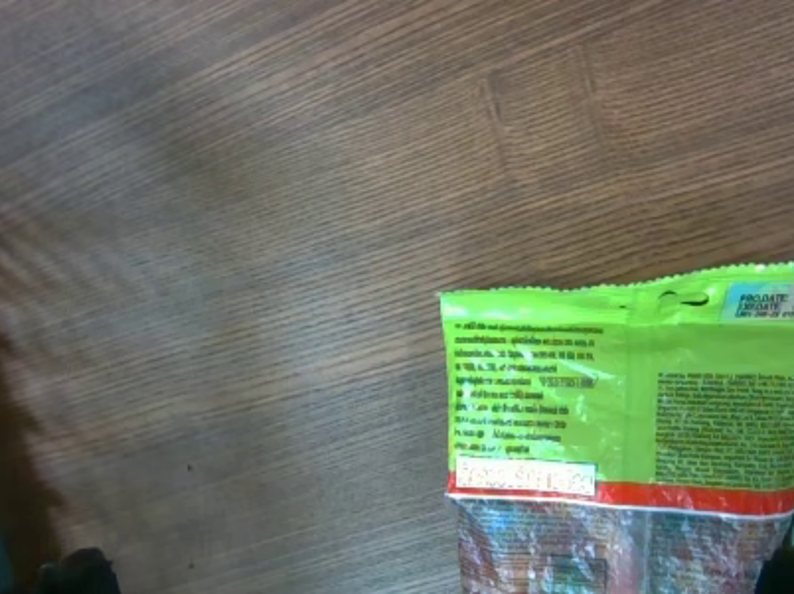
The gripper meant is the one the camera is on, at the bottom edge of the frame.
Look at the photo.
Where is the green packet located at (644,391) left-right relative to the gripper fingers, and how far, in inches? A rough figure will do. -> Maybe 3 inches to the right.
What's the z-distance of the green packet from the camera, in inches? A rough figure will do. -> Somewhere near 9 inches.
